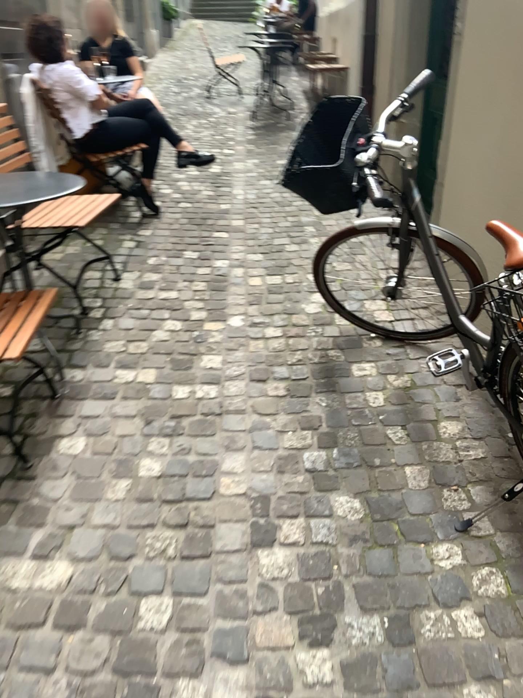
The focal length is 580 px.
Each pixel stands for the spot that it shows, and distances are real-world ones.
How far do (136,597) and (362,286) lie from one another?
1.84m

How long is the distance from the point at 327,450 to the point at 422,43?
9.27 ft

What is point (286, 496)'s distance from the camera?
1.91 m

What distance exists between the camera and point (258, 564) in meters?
1.69

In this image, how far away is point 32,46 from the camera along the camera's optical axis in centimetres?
356

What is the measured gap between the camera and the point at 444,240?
7.08 feet

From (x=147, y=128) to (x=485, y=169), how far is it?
2.29 meters

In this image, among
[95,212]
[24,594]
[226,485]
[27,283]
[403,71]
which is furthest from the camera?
[403,71]

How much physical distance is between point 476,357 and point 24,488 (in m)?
1.54

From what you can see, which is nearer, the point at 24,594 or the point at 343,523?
the point at 24,594

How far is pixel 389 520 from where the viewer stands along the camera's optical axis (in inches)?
71.0

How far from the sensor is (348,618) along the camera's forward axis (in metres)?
1.54

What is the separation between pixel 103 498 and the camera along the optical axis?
1.89 meters

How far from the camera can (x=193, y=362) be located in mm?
2549

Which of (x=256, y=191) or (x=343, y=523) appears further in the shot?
(x=256, y=191)

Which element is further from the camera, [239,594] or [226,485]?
[226,485]

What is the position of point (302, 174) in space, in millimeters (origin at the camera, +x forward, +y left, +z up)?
(1969, -142, 562)

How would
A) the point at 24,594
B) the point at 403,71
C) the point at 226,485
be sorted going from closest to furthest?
the point at 24,594
the point at 226,485
the point at 403,71

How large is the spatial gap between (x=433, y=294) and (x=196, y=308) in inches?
46.0

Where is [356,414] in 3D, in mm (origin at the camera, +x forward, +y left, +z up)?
(2236, -369, -279)

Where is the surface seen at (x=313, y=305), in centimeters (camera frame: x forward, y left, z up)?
(295, -27, 18)

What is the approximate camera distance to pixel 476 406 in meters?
2.23

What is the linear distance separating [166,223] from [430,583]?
9.60 ft
